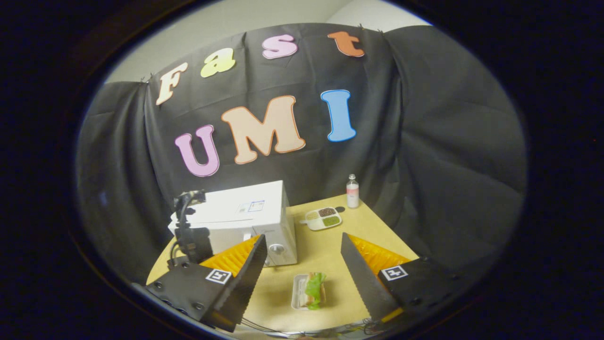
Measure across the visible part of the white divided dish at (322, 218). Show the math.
True size: about 16.2 cm
Opposite edges: (305, 223), (339, 214)
Size in the image = sqrt((339 - 305)^2 + (223 - 214)^2) = 35 px
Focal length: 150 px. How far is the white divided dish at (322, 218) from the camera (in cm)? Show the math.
Depth = focal length * true size / size in the image = 150 * 16.2 / 35 = 69.4 cm
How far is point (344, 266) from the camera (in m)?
0.400
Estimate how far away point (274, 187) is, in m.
0.564
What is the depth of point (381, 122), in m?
0.724
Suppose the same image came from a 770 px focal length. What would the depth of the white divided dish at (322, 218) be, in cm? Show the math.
Depth = focal length * true size / size in the image = 770 * 16.2 / 35 = 356.4 cm
